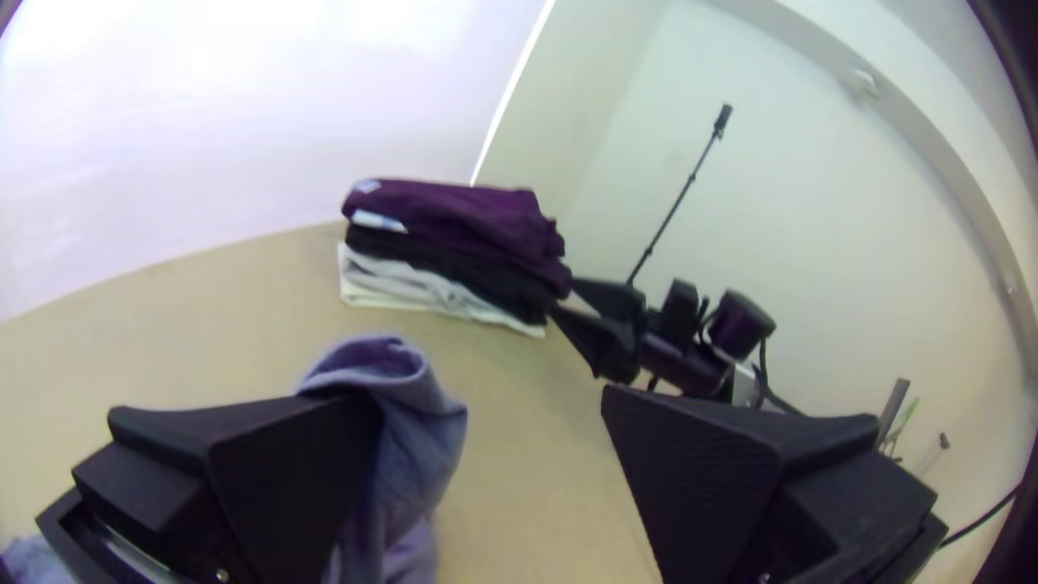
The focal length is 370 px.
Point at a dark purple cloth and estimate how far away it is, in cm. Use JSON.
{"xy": [481, 222], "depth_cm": 48.5}
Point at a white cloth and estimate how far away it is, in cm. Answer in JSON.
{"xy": [420, 291], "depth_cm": 50.8}
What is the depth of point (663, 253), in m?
1.78
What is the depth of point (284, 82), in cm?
49.5
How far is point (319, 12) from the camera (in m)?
0.45
